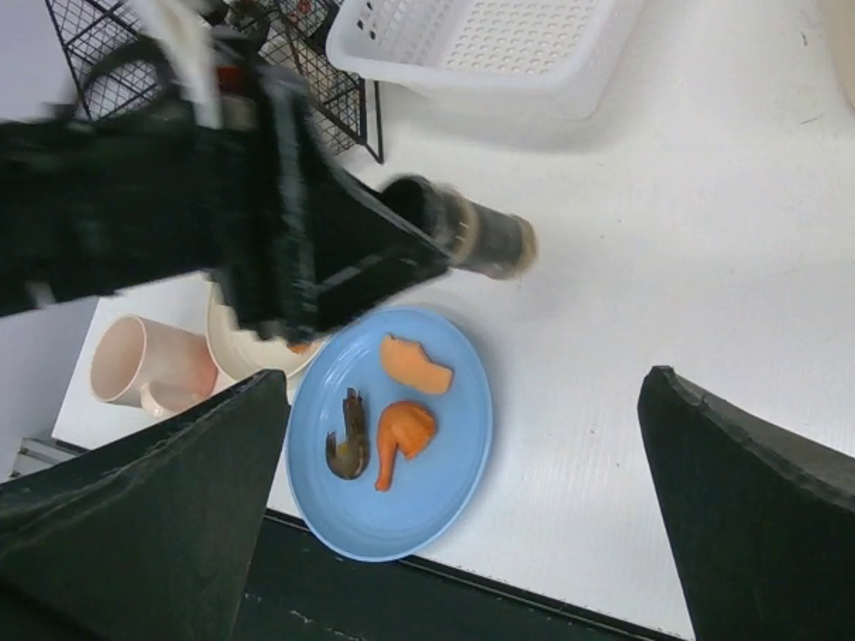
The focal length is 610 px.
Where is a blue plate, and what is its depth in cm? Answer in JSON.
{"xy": [373, 524], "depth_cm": 48.3}
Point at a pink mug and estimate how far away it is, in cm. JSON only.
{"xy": [153, 372], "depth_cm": 56.4}
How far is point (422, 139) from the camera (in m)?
0.597
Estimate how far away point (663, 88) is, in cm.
48.3
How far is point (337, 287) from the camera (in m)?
0.237
